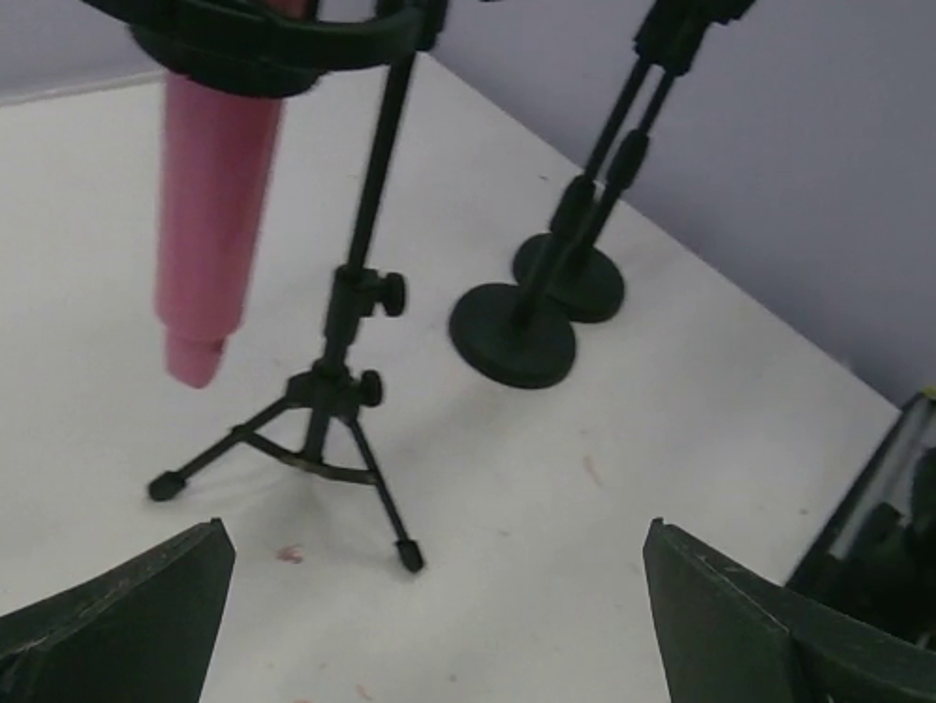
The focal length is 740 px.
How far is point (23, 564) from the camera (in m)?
0.383
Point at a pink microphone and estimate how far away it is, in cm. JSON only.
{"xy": [222, 136], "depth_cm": 20.2}
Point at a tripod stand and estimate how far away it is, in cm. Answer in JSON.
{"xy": [326, 390], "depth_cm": 39.4}
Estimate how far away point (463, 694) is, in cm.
41.2
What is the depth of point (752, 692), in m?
0.094
